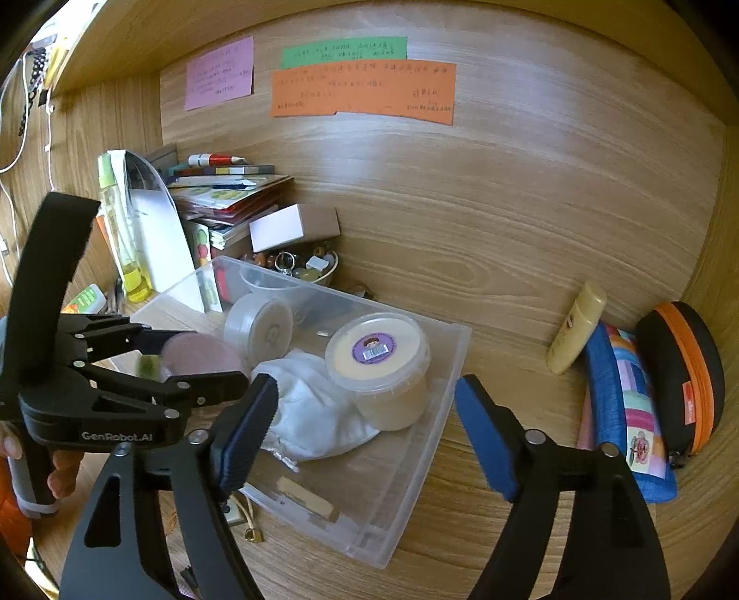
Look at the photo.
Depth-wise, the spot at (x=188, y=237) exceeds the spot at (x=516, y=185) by 5 centimeters.
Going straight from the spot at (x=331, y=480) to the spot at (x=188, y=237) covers 28 centimeters.
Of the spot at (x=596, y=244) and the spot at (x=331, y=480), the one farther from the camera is the spot at (x=596, y=244).
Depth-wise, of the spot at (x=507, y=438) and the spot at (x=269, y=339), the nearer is the spot at (x=507, y=438).
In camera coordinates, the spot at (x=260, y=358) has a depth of 22 centimeters.
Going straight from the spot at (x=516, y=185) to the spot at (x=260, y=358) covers 27 centimeters.
